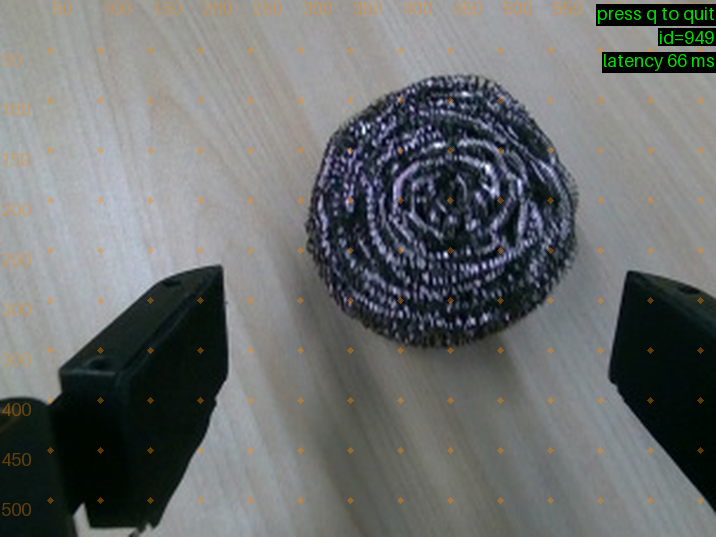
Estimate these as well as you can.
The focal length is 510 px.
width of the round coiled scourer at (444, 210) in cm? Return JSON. {"answer_cm": 5.7}
